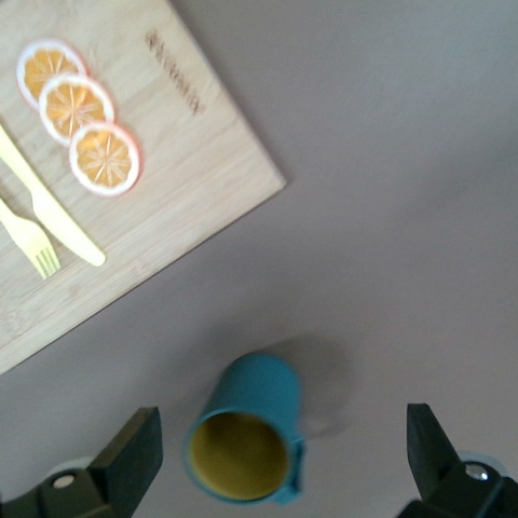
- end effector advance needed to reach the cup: 161 millimeters.
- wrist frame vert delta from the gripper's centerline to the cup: 122 millimeters down.
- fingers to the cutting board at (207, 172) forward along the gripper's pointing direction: 183 millimeters.
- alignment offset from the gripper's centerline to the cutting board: 71 millimeters to the left and 110 millimeters up.
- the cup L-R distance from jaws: 57 millimeters to the left.
